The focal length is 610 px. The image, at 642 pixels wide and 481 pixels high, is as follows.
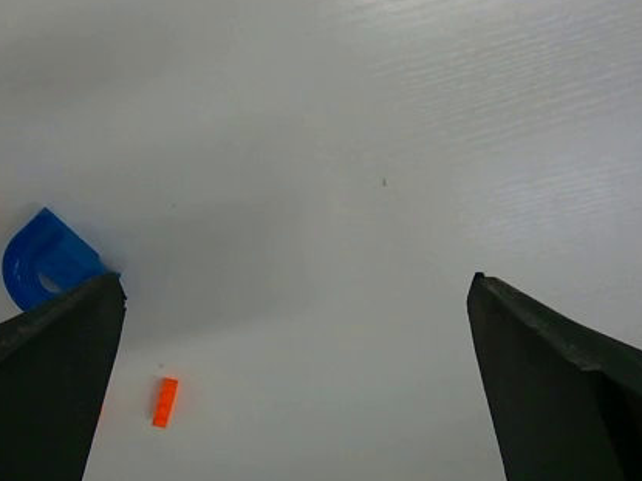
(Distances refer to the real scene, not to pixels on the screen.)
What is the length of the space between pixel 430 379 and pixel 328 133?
5.73 inches

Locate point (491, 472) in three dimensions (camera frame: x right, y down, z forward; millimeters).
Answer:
(99, 134, 356)

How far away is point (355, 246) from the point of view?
0.299 meters

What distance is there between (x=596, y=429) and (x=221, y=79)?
22.2 cm

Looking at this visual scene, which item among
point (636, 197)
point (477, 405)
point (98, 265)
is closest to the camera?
point (98, 265)

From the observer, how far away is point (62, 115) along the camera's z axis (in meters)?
0.264

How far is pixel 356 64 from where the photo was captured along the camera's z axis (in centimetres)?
26.9

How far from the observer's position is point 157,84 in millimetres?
264

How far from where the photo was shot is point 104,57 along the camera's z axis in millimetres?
258

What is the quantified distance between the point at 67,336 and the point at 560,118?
0.247m

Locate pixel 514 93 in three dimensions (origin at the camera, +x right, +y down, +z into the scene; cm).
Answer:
(9.0, -6.9, 28.0)

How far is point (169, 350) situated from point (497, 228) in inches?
6.95

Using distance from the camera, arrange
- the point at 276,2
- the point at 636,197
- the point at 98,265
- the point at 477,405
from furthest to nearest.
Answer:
1. the point at 477,405
2. the point at 636,197
3. the point at 98,265
4. the point at 276,2

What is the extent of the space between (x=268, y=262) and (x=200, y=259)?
0.033m

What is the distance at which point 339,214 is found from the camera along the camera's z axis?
0.960 feet

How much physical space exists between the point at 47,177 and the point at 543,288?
0.251 meters

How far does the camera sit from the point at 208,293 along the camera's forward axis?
30.1cm

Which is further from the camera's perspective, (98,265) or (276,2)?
(98,265)

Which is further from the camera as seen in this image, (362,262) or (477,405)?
(477,405)

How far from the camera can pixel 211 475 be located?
0.339 meters

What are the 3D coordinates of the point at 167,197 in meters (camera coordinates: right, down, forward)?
(-0.071, -0.020, 0.282)

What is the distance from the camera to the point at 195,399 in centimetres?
32.1
